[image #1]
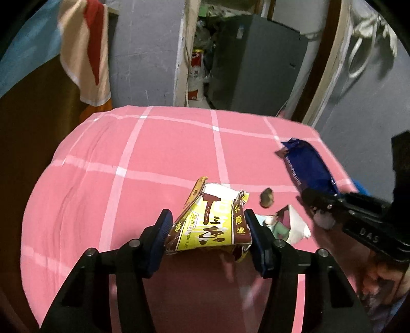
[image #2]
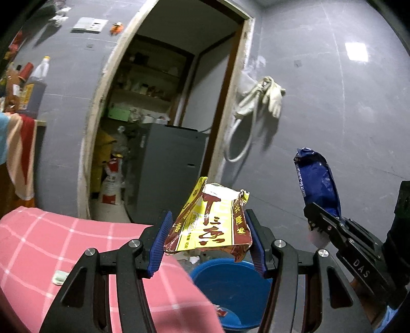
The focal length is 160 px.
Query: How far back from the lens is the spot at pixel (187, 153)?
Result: About 122.0 centimeters
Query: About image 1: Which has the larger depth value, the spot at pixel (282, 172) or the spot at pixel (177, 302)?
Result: The spot at pixel (282, 172)
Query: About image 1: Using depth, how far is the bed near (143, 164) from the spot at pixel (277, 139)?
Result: About 20.7 centimeters
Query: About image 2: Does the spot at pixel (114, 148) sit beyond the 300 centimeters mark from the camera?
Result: Nope
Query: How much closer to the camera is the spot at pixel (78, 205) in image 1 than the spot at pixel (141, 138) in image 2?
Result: 103.2 centimeters
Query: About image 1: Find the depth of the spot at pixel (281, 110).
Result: About 104.1 centimeters
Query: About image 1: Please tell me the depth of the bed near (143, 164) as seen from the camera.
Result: About 14.8 centimeters
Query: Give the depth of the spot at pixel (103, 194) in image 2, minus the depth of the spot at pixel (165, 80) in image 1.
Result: 89.8 centimeters
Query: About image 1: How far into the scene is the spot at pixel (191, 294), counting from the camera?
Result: About 8.4 centimeters
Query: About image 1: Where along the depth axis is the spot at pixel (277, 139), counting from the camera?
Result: About 23.8 centimeters
